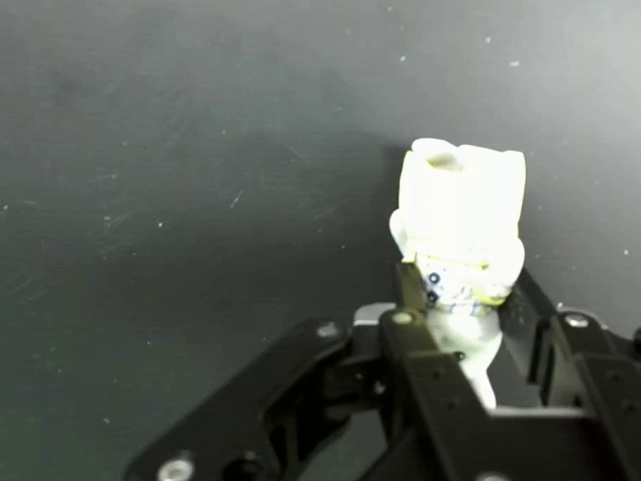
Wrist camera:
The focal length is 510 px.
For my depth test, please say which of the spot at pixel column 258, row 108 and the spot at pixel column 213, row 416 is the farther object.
the spot at pixel column 258, row 108
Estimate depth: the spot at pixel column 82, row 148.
approximately 18.5cm
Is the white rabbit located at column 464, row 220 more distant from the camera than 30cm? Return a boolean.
false
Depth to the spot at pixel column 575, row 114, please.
approximately 16.9cm
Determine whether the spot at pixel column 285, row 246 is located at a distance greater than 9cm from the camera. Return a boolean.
true
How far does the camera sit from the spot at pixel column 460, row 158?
approximately 15.3cm
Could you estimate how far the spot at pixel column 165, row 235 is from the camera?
approximately 19.2cm
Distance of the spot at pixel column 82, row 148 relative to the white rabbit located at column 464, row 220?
approximately 13.1cm
